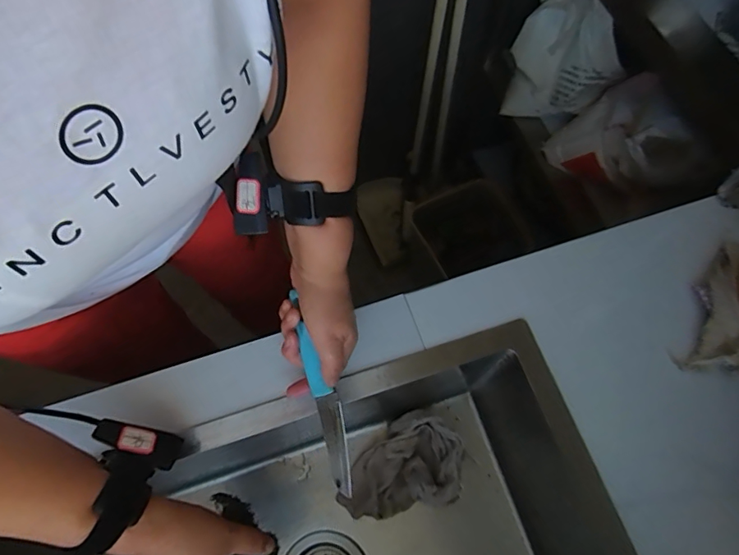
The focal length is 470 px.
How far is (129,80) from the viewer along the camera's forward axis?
182 mm

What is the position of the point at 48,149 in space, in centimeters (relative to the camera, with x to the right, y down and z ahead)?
(-11.7, -4.7, 17.3)

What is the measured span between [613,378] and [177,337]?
0.587 m

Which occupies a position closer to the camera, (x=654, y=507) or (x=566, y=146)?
(x=654, y=507)

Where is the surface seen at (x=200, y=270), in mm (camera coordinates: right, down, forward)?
(-245, -10, 687)

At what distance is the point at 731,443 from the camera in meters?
0.452

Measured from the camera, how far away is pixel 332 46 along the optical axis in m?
0.350

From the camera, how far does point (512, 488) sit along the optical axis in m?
0.591

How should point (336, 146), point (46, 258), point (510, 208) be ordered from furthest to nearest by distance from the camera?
point (510, 208)
point (336, 146)
point (46, 258)

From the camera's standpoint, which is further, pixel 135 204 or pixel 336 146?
pixel 336 146

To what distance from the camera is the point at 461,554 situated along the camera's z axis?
0.588 meters

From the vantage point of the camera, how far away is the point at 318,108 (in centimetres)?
36.2

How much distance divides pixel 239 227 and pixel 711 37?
2.099 feet

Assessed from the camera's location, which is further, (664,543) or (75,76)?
(664,543)

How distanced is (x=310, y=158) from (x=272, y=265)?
0.360 meters

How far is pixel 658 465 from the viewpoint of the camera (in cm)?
48.6

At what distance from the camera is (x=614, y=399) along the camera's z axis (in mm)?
516

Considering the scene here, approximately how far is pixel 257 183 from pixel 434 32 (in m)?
0.588

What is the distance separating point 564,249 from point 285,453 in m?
0.425

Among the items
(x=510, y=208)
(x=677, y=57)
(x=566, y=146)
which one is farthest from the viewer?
(x=510, y=208)

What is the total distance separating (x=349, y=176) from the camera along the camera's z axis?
39.3 cm

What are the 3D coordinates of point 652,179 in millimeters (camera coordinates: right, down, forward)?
(470, -163, 787)

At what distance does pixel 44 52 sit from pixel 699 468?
1.932ft
